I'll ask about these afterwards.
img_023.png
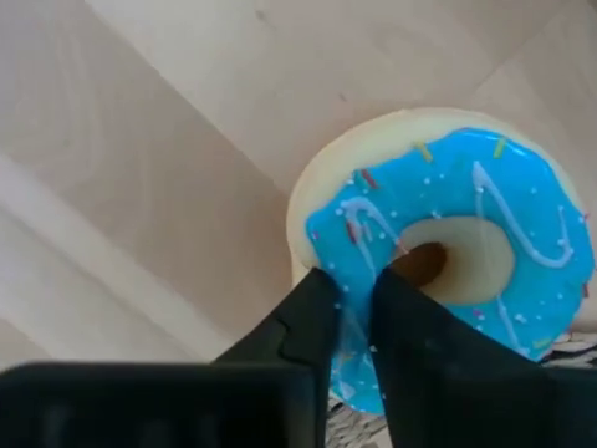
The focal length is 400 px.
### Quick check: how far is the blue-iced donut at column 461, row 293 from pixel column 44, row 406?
9 centimeters

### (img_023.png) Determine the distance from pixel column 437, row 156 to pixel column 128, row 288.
10 centimeters

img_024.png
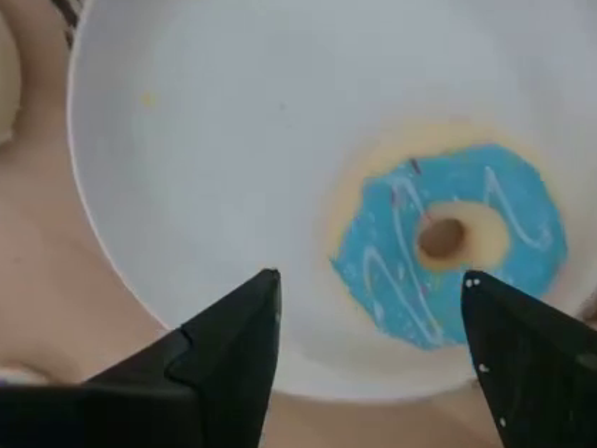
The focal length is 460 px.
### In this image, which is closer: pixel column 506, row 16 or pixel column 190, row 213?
pixel column 506, row 16

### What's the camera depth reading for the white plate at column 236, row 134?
17 centimeters

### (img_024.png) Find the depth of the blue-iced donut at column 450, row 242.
15 centimeters

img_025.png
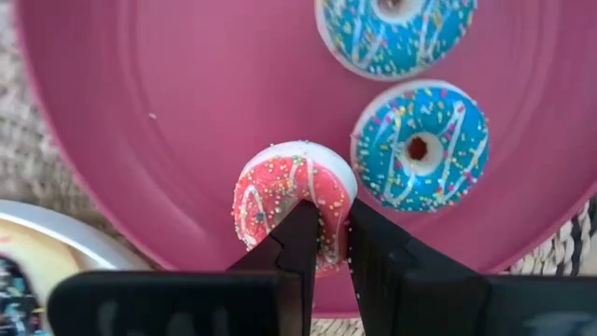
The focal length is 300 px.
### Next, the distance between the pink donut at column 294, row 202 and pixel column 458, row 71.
7 centimeters

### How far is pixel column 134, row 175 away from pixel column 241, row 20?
7 centimeters

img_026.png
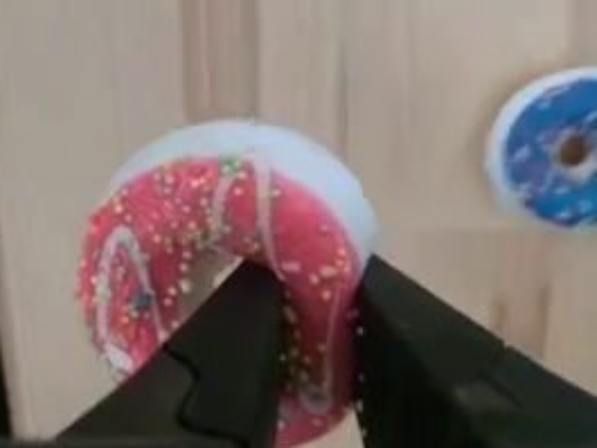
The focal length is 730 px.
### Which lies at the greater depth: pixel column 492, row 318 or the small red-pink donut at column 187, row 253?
pixel column 492, row 318

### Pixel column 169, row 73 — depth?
22 centimeters

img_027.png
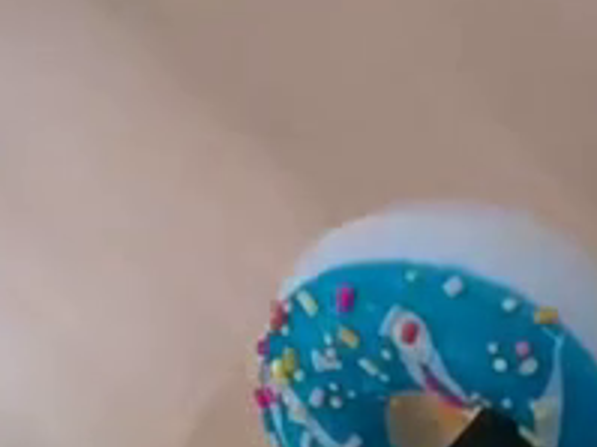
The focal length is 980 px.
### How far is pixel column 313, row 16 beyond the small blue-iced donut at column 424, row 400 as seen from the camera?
13 centimeters

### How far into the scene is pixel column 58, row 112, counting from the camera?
28 centimeters

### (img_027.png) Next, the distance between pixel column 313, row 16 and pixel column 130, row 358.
12 centimeters

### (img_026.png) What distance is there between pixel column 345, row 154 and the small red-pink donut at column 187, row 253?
14 centimeters

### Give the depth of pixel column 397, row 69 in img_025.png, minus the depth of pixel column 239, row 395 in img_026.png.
3 centimeters

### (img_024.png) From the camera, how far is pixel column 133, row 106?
17 centimeters

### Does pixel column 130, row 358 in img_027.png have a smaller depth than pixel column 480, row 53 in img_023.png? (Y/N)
N

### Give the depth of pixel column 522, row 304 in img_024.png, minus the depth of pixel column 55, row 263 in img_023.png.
-4 centimeters

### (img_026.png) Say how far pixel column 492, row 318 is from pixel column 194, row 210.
18 centimeters

